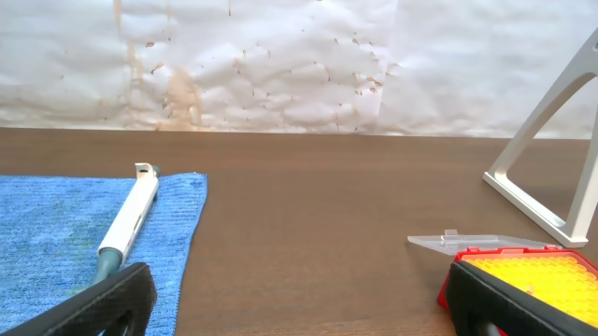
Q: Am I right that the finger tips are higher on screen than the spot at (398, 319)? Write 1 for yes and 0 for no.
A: 1.
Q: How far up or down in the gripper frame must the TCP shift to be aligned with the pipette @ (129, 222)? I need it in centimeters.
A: The TCP, moving up or down in the tool frame to center on the pipette @ (129, 222), needs to go 12 centimeters down.
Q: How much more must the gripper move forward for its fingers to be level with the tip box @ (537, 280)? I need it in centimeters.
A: The forward distance from the fingertips along the approach axis to the tip box @ (537, 280) is 13 centimeters.
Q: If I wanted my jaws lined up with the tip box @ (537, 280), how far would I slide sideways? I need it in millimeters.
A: To line the gripper up with the tip box @ (537, 280), it needs to move 203 millimeters right.
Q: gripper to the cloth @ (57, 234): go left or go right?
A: To center on the cloth @ (57, 234), the arm must translate left.
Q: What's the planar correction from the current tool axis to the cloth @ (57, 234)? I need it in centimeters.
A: To line the gripper up with the cloth @ (57, 234) in its own frame, it should move 27 centimeters left and 14 centimeters down.
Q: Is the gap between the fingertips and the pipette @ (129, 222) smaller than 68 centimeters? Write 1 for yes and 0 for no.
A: 1
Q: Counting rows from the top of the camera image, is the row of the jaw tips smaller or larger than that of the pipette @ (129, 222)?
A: The row number is larger for the jaw tips.
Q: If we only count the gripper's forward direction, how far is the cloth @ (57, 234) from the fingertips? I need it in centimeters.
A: The axial distance from the jaws to the cloth @ (57, 234) is 18 centimeters.
